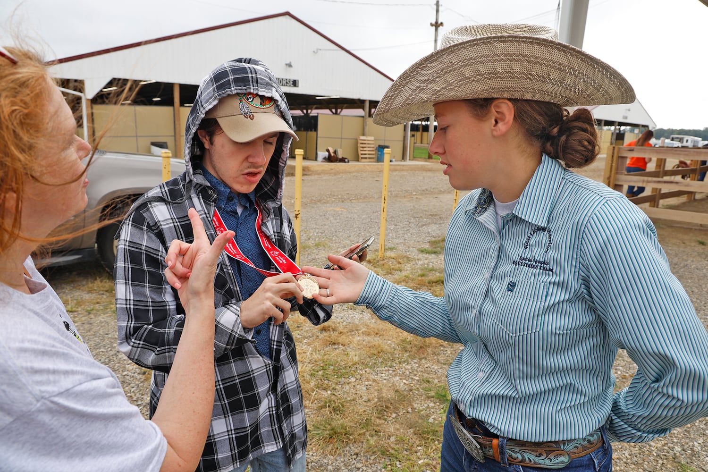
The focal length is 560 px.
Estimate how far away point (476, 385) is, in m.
0.856
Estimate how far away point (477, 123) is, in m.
0.874
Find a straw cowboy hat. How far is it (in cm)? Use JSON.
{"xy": [501, 73], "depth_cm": 84.0}
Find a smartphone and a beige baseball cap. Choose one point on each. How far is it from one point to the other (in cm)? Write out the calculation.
Smartphone: at (355, 250), depth ≈ 107.8 cm
Beige baseball cap: at (248, 117), depth ≈ 95.7 cm
Gap in the image plane ≈ 29.7 cm
Depth gap = 107.8 - 95.7 = 12.1 cm
Straight-line distance = sqrt(gap in the image plane^2 + depth gap^2) = sqrt(29.7^2 + 12.1^2) = 32.1 cm
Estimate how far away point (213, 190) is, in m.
0.952
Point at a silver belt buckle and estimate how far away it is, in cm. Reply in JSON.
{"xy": [467, 440], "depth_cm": 85.7}
